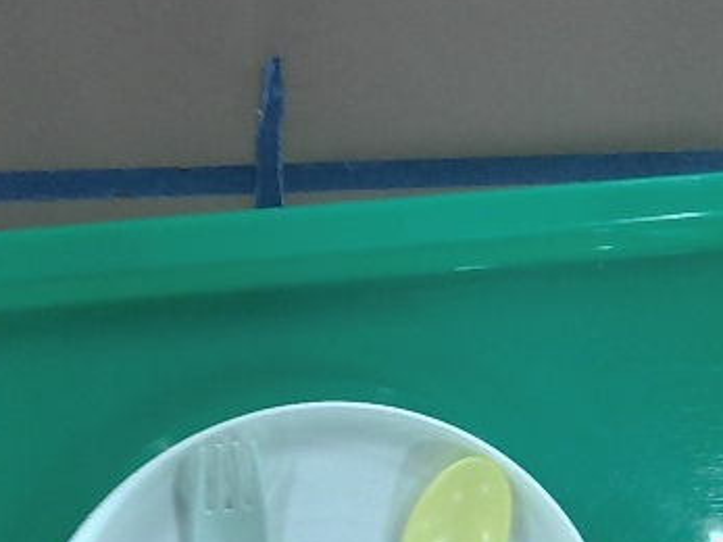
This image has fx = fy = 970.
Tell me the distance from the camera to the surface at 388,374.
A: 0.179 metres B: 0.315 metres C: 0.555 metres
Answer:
B: 0.315 metres
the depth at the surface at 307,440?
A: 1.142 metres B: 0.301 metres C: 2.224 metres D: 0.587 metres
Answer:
B: 0.301 metres
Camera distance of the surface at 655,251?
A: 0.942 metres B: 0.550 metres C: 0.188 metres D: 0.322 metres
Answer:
D: 0.322 metres
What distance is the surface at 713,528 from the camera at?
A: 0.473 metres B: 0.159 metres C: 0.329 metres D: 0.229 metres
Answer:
C: 0.329 metres
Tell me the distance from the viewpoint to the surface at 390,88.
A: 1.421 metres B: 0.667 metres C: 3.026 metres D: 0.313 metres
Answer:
D: 0.313 metres
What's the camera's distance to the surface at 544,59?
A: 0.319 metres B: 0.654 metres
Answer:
A: 0.319 metres
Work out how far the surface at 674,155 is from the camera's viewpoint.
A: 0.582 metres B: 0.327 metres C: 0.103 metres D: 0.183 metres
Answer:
B: 0.327 metres
